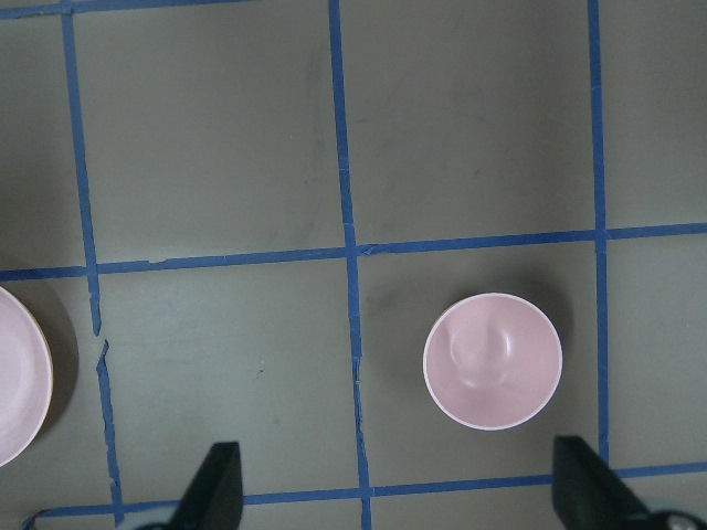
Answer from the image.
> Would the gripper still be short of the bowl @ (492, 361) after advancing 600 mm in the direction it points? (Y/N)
N
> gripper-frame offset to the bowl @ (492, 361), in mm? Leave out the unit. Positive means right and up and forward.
113, -64, 316
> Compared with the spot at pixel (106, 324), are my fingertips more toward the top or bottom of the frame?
bottom
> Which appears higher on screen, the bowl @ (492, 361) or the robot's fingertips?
the bowl @ (492, 361)
